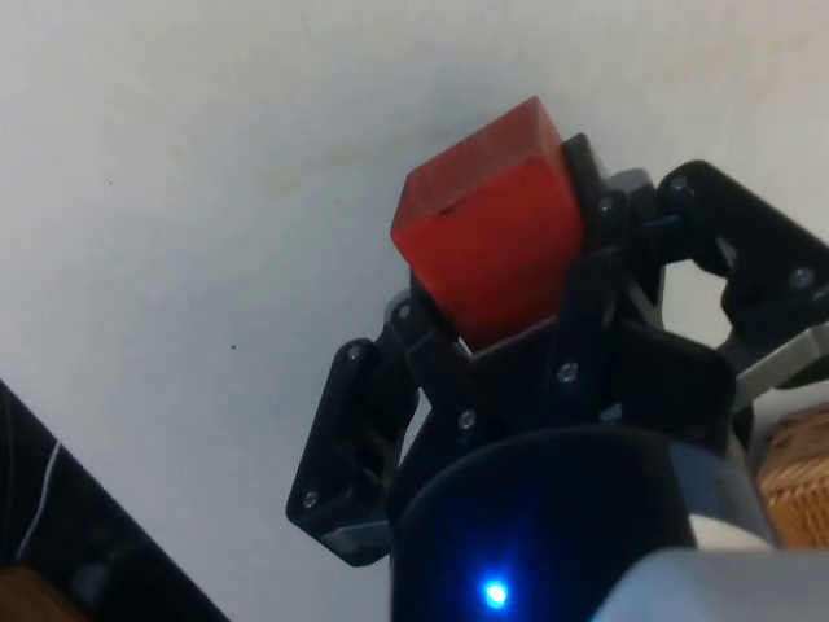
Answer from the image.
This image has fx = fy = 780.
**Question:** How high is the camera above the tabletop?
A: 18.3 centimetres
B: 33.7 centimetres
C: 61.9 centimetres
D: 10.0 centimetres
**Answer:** B: 33.7 centimetres

